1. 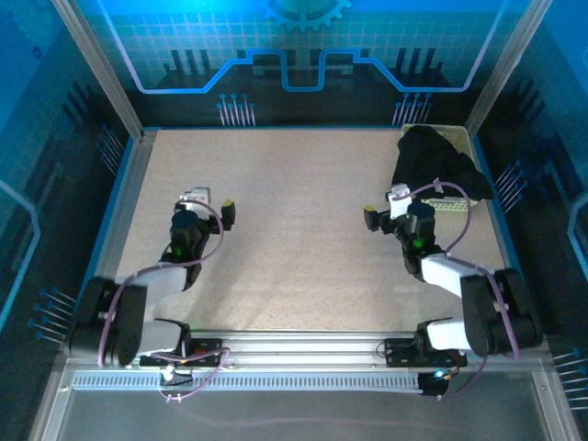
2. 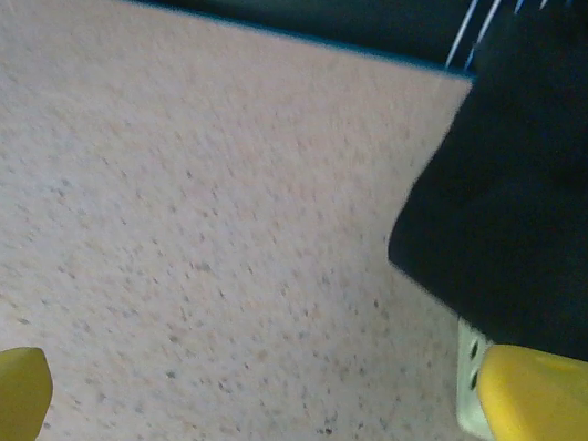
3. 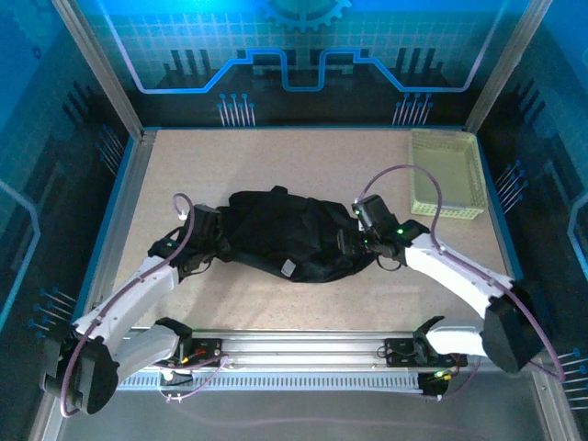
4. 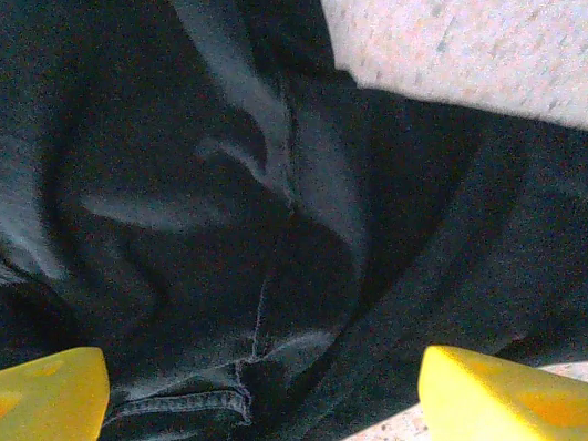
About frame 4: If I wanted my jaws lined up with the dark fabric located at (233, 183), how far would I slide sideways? About 0.012 metres to the left.
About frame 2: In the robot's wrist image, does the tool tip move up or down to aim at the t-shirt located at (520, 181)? Go up.
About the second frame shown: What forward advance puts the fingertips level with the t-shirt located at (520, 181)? That'd be 0.080 metres.
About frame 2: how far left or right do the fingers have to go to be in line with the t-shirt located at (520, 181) It comes to 0.096 metres to the right.
